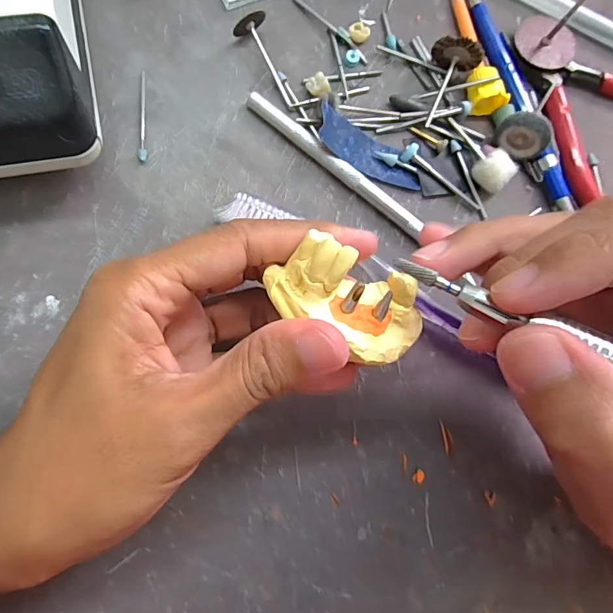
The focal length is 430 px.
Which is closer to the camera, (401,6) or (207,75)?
(207,75)

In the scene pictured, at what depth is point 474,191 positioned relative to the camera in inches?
8.92

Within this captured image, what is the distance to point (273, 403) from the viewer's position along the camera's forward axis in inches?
7.55

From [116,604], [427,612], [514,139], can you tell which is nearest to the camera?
[116,604]

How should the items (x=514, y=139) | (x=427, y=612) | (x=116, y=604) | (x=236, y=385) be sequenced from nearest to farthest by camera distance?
(x=236, y=385)
(x=116, y=604)
(x=427, y=612)
(x=514, y=139)

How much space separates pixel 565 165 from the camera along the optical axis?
237 millimetres

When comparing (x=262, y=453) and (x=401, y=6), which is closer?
(x=262, y=453)

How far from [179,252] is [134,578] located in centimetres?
13.7

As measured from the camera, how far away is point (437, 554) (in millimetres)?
200

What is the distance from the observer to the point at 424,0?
0.239m

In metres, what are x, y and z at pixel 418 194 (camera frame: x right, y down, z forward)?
(0.053, -0.056, 0.222)

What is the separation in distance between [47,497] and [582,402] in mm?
134

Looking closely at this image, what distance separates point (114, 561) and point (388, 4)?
29.8 cm

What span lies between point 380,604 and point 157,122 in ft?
0.782

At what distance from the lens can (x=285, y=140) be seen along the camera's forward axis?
0.687 ft

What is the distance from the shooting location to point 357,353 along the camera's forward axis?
0.132 metres

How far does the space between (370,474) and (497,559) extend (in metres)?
0.068

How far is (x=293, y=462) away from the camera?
0.625 ft

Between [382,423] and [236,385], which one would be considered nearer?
[236,385]

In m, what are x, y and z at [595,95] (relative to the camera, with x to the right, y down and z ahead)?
(0.152, -0.114, 0.253)

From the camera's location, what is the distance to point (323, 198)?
211 millimetres

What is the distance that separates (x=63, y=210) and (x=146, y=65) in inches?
3.26

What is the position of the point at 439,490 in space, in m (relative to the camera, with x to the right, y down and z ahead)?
(0.057, 0.082, 0.203)
